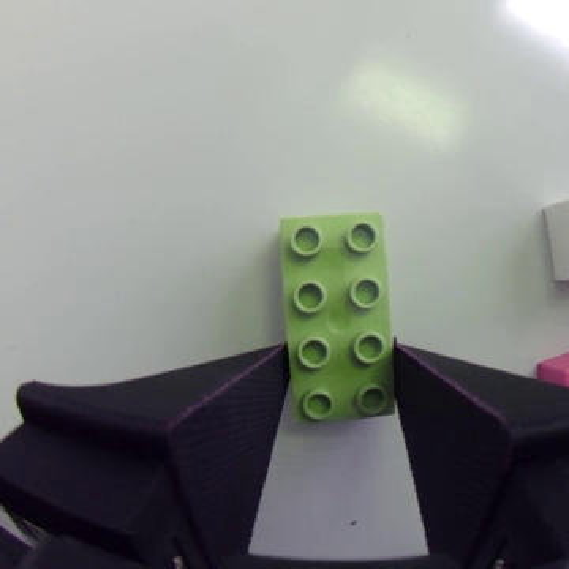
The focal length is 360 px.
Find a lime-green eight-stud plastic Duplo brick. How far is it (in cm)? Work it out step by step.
Pixel: (340, 301)
Endpoints: (330, 215), (344, 419)
Size in the image = sqrt((344 - 330)^2 + (419 - 215)^2) = 204 px
True size ≈ 6.1 cm
Distance from the camera = focal length * true size / size in the image = 360 * 6.1 / 204 = 10.8 cm
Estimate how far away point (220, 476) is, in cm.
5.7
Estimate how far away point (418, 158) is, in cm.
12.9
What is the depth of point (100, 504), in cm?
3.1
